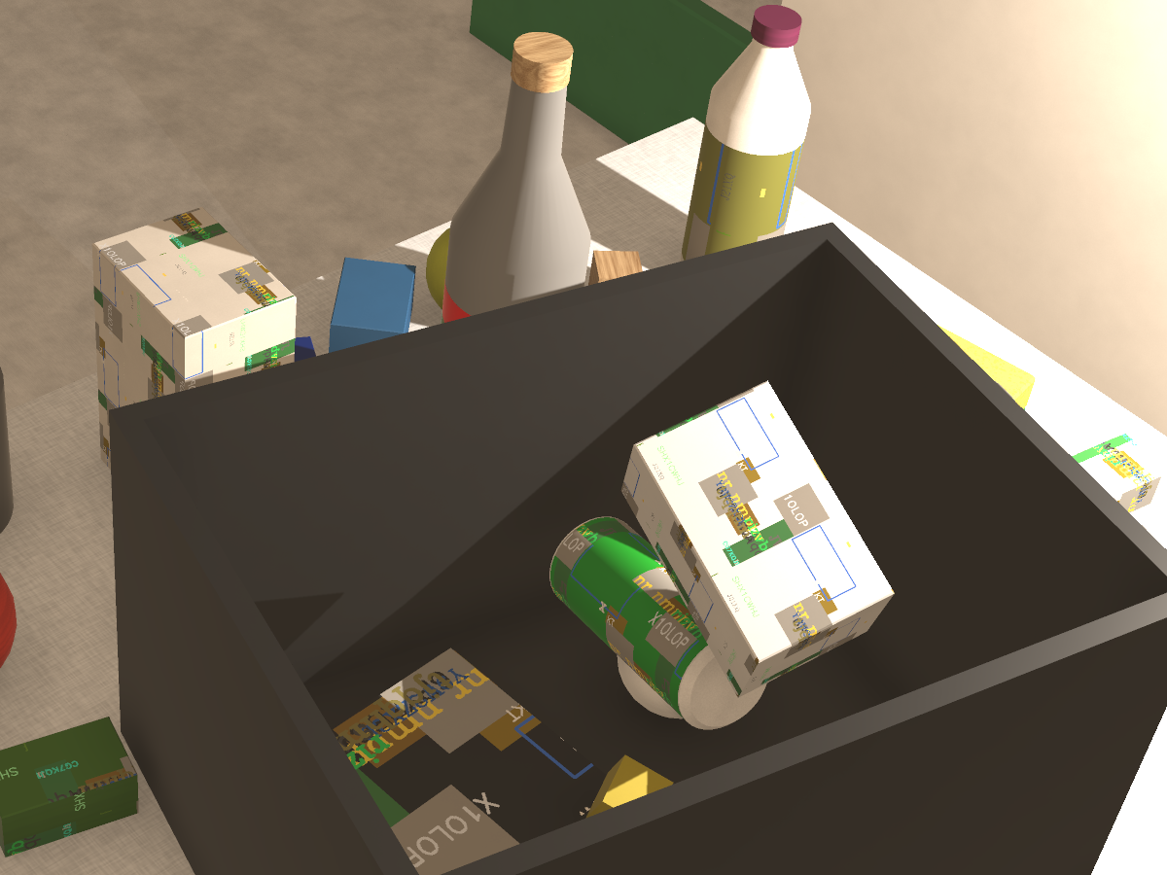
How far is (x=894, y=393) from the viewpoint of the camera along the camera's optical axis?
110.1cm

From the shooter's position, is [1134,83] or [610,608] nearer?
[610,608]

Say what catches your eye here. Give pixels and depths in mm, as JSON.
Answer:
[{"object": "box", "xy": [64, 786], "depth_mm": 1029}, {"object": "block", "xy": [371, 302], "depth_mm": 1330}]

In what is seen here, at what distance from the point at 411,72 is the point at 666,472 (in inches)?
85.90

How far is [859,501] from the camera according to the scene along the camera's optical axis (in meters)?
1.156

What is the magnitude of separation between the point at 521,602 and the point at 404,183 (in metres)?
1.743

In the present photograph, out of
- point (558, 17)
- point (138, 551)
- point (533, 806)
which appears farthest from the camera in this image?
point (558, 17)

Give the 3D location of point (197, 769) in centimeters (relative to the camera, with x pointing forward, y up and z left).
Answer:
(98.0, -15.3, 17.7)

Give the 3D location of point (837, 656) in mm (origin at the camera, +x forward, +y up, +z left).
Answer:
(1194, -123, -142)

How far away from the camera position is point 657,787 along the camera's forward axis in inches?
40.25

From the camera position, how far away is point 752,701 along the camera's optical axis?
3.403ft

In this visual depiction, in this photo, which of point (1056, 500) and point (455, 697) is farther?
point (455, 697)

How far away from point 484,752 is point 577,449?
0.168 metres

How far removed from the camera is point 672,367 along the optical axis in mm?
1120

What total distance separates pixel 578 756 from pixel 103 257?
1.202 feet

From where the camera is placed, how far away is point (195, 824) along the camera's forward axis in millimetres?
1010

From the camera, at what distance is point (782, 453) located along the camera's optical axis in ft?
3.214

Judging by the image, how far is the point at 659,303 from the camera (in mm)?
1082
